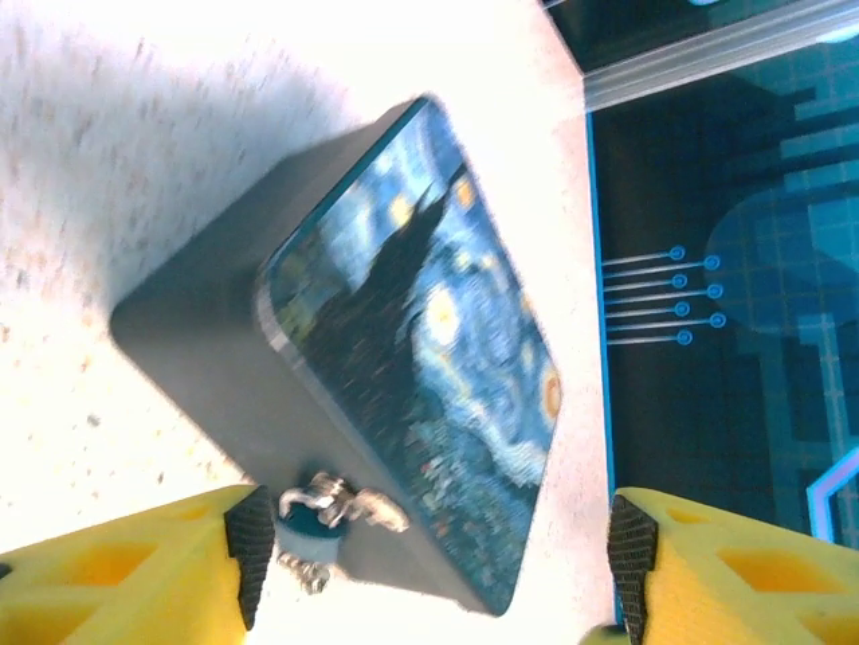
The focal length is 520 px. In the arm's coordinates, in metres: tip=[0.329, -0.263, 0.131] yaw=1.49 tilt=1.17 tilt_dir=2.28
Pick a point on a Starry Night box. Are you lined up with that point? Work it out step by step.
Starry Night box: at (344, 328)
Spot straight below the gripper: (96, 484)
Offset right in the image ≈ 0.021 m
Offset up in the image ≈ 0.043 m
Image right, in the arm's axes = (cos(yaw), sin(yaw)) = (cos(1.49), sin(1.49)) = (0.081, 0.997)
Image up, in the arm's axes = (-sin(yaw), cos(yaw)) = (-0.997, 0.081)
Move = offset right × image right + offset up × image up = 0.021 × (0.081, 0.997) + 0.043 × (-0.997, 0.081) = (-0.041, 0.024) m
New position = tip + move = (0.329, -0.263) + (-0.041, 0.024) = (0.288, -0.239) m
Distance to move = √((-0.041)² + 0.024²) = 0.048 m
Lined up (within 0.02 m)? 0.048 ≥ 0.02, so no
